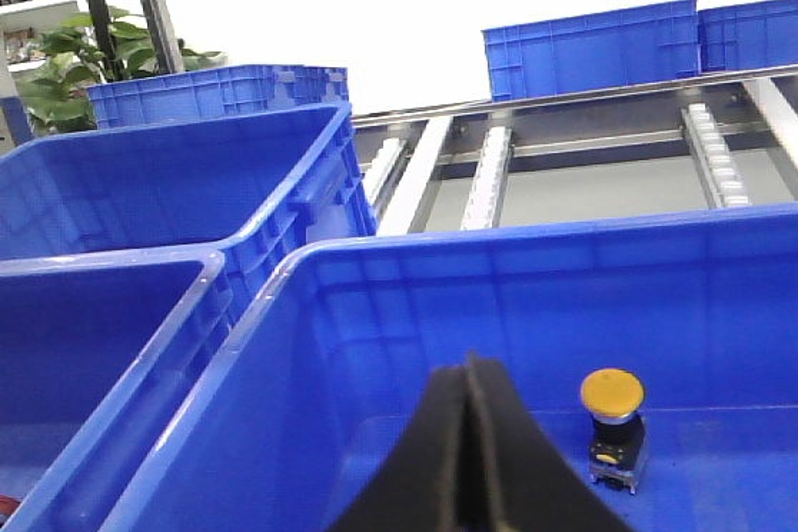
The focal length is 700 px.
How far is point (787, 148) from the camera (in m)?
0.81
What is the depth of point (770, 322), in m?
0.47
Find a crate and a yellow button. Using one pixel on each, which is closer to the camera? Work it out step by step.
Crate: pixel (644, 43), depth ≈ 143.1 cm
Yellow button: pixel (611, 391), depth ≈ 44.3 cm
Depths: 44.3 < 143.1
Answer: yellow button
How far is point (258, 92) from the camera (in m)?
1.60
